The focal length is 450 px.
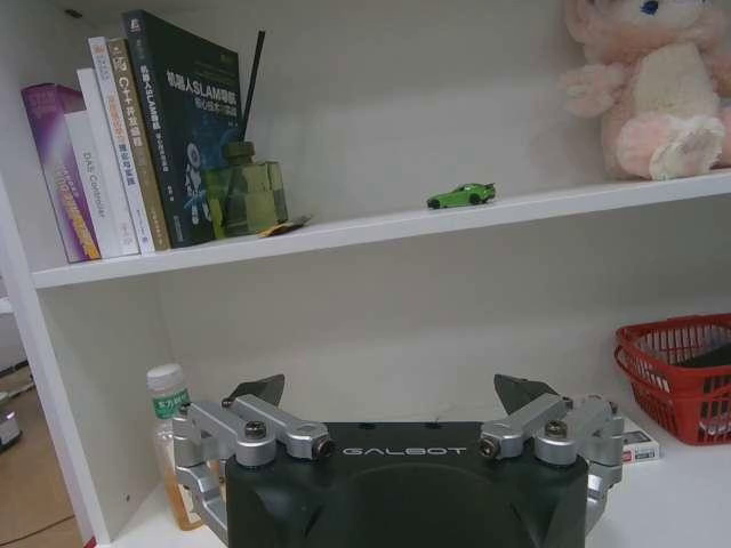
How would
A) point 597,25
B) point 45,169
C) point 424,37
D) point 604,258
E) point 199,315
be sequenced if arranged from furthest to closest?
point 199,315 → point 604,258 → point 424,37 → point 597,25 → point 45,169

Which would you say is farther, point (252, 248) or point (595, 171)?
point (595, 171)

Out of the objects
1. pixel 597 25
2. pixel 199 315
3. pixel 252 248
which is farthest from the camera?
pixel 199 315

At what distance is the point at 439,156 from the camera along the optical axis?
2.209 ft

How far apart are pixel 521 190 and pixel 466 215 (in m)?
0.271

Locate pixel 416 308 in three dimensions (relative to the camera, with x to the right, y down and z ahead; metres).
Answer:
(0.078, 0.046, 0.721)

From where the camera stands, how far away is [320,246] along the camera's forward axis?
1.529 ft

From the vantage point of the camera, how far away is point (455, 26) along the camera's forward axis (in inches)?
25.03

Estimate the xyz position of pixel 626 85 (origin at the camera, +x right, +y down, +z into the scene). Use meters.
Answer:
(0.321, -0.242, 0.552)

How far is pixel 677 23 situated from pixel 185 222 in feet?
2.045

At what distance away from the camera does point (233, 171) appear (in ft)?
1.877

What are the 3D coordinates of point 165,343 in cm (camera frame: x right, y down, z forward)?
(-33.5, 10.5, 74.2)

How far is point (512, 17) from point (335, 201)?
1.189 ft

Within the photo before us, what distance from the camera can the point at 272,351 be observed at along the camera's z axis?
748 millimetres

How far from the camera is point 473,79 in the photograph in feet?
2.130

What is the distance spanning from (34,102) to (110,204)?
139 mm

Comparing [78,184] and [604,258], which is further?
[604,258]

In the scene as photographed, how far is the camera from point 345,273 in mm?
716

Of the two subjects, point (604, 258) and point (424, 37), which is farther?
point (604, 258)

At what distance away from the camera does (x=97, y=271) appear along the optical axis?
19.05 inches

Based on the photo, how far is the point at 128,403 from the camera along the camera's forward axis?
2.049ft

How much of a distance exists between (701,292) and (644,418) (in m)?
0.223

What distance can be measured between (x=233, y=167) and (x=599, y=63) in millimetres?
491
